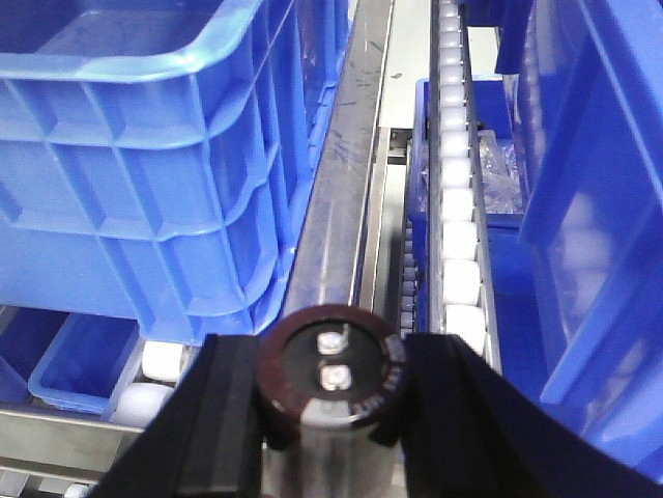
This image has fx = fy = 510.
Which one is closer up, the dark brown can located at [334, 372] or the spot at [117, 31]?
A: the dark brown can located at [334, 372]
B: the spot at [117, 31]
A
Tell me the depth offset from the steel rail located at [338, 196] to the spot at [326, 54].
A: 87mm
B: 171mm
A
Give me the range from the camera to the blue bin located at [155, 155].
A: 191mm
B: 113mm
A
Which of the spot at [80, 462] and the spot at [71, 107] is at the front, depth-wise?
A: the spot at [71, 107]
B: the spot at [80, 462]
A
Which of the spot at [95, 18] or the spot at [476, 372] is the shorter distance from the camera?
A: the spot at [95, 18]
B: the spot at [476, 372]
B
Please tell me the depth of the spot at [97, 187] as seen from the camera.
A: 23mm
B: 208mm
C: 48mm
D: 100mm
B
